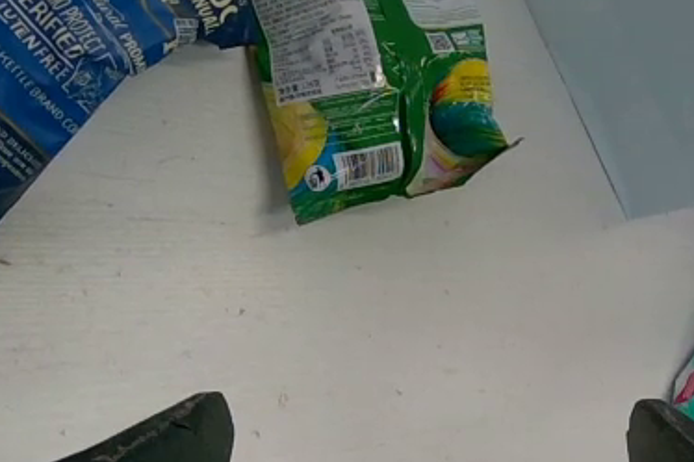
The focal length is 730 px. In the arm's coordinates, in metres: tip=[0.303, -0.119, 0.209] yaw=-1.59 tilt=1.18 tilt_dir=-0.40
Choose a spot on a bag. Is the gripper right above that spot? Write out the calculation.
Bag: at (373, 69)
Where the gripper would land: (123, 424)
Error right in the image ≈ 0.081 m
Error up in the image ≈ 0.161 m
Image right, in the arm's axes = (cos(yaw), sin(yaw)) = (cos(-1.59), sin(-1.59)) = (-0.019, -1.000)
Image up, in the arm's axes = (-sin(yaw), cos(yaw)) = (1.000, -0.019)
Move = error right · image right + error up · image up = 0.081 · (-0.019, -1.000) + 0.161 · (1.000, -0.019) = (0.159, -0.084) m
New position = tip + move = (0.303, -0.119) + (0.159, -0.084) = (0.462, -0.203) m
Length of the move = √(0.159² + (-0.084)²) = 0.180 m
Lined up (within 0.02 m)? 0.180 ≥ 0.02, so no
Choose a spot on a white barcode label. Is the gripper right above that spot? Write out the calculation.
White barcode label: at (377, 166)
Where the gripper would land: (123, 424)
Error right in the image ≈ 0.094 m
Error up in the image ≈ 0.121 m
Image right, in the arm's axes = (cos(yaw), sin(yaw)) = (cos(-1.59), sin(-1.59)) = (-0.019, -1.000)
Image up, in the arm's axes = (-sin(yaw), cos(yaw)) = (1.000, -0.019)
Move = error right · image right + error up · image up = 0.094 · (-0.019, -1.000) + 0.121 · (1.000, -0.019) = (0.119, -0.096) m
New position = tip + move = (0.303, -0.119) + (0.119, -0.096) = (0.422, -0.215) m
Length of the move = √(0.119² + (-0.096)²) = 0.153 m
Lined up (within 0.02 m)? 0.153 ≥ 0.02, so no
